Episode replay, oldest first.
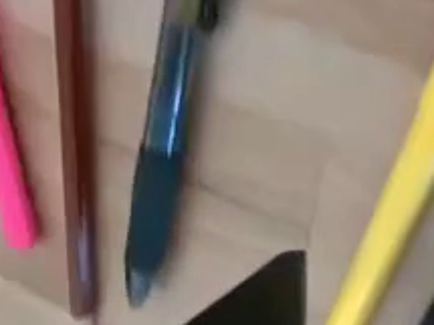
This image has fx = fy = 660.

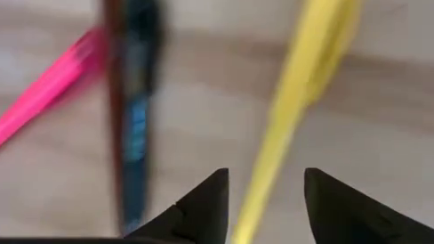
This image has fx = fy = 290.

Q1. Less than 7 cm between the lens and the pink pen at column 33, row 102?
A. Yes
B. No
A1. B.

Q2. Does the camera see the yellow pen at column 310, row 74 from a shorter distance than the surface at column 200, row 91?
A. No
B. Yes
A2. B.

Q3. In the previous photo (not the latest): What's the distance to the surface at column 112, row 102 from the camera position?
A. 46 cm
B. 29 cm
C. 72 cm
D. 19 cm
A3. D.

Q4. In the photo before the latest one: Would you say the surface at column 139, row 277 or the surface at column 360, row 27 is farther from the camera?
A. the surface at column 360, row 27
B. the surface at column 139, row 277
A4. B.

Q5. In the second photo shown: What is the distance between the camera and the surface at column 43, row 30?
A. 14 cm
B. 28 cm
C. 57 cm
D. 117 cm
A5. A.

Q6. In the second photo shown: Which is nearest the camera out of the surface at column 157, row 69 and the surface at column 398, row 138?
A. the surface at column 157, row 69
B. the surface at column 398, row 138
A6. B.

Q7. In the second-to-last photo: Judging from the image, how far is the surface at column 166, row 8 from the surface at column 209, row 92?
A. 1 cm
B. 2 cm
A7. B.

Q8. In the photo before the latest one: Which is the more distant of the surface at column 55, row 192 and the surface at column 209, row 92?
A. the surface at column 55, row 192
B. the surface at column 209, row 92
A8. A.

